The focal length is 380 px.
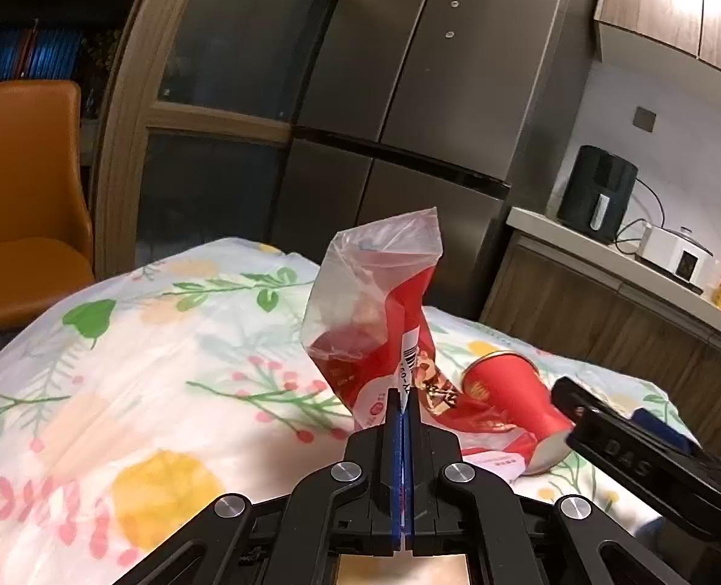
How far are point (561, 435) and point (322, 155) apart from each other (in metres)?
1.018

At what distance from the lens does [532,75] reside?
0.668 meters

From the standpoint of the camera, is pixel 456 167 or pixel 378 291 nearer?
pixel 378 291

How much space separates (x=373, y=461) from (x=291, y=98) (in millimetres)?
1299

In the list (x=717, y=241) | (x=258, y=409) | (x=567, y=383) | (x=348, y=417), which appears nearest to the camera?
(x=567, y=383)

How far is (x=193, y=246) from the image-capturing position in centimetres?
110.0

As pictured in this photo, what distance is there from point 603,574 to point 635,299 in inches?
36.35

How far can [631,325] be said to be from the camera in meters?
0.734

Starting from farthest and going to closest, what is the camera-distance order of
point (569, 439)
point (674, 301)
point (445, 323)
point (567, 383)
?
1. point (674, 301)
2. point (445, 323)
3. point (567, 383)
4. point (569, 439)

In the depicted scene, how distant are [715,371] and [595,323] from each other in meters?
0.380

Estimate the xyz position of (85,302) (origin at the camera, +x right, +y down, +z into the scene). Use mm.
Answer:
(-268, 6, 285)

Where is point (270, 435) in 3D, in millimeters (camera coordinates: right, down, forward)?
(-56, 85, 208)

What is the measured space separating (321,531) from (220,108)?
3.792 feet

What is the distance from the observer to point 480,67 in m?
0.732

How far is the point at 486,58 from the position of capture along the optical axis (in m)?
0.717

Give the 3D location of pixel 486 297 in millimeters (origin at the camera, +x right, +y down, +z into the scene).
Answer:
(349, 14, 996)

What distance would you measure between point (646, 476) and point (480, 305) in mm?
920

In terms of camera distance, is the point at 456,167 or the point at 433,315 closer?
the point at 433,315

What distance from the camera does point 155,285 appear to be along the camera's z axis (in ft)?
1.126

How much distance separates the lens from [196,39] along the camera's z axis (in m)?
0.764

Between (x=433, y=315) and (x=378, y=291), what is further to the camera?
(x=433, y=315)

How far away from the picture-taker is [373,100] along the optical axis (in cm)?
91.9

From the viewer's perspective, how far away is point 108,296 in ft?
0.998
